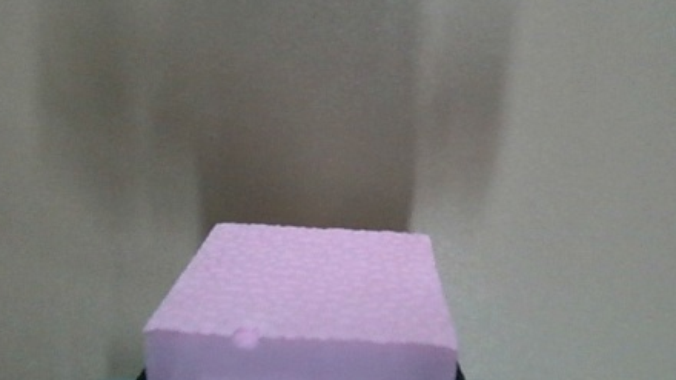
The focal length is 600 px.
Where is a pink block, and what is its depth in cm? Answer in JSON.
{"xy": [301, 345], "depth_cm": 10.9}
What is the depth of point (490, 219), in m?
0.20
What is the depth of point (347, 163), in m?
0.19
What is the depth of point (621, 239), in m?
0.20
